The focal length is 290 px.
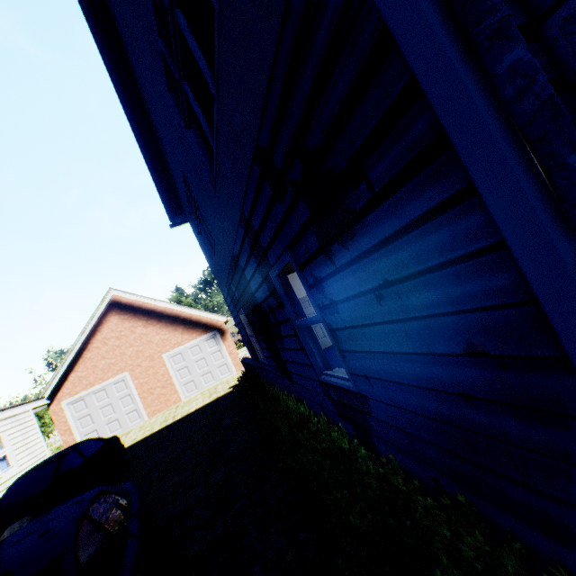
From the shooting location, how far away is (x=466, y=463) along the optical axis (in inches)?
70.1

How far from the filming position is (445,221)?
1236mm

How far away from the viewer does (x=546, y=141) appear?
87 centimetres

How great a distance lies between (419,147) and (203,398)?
16.9 meters

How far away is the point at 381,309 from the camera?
1.93 m

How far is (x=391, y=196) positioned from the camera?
1.45 metres

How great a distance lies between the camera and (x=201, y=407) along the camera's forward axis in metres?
14.4

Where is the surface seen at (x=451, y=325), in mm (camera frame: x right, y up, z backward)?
(817, -187, -1440)

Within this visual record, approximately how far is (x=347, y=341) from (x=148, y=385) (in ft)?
57.5

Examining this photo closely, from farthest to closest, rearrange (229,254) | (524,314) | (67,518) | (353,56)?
(229,254), (67,518), (353,56), (524,314)

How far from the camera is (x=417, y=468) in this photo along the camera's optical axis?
240cm

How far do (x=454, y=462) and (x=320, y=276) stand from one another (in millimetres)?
1621

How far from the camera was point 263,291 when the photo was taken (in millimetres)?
4711

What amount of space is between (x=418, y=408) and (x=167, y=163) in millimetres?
9873

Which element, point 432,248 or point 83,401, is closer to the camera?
point 432,248

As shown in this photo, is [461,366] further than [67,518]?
No

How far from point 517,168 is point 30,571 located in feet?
13.0

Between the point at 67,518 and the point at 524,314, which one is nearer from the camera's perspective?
the point at 524,314

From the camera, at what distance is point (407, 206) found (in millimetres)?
1384

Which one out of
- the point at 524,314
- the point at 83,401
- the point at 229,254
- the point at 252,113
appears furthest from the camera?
the point at 83,401

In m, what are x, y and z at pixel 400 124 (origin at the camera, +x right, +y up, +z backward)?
(0.48, 0.70, -1.24)

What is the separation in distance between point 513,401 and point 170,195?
11121mm

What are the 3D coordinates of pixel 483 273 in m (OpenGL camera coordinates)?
(0.80, 0.06, -1.17)
